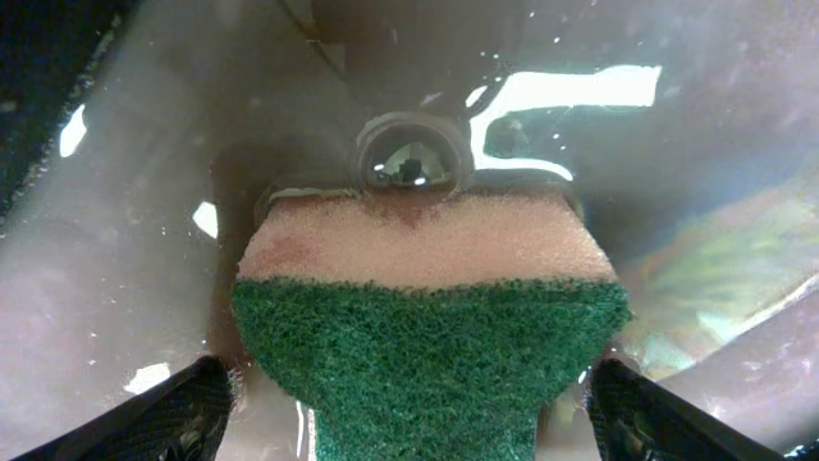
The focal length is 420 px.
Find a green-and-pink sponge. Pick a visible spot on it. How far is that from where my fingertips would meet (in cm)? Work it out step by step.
Where the fingertips would meet: pixel (406, 379), depth ≈ 9.5 cm
Green-and-pink sponge: pixel (422, 307), depth ≈ 6.3 cm
Ahead = object depth - fingertip depth = 6.3 - 9.5 = -3.2 cm
Right of the fingertips ≈ 0.3 cm
Down from the fingertips ≈ -2.2 cm
Straight-line distance = √(ahead² + right² + down²) = √((-3.2)² + 0.3² + (-2.2)²) = 3.9 cm
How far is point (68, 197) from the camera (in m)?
0.076
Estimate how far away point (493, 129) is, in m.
0.071
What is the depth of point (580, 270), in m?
0.064
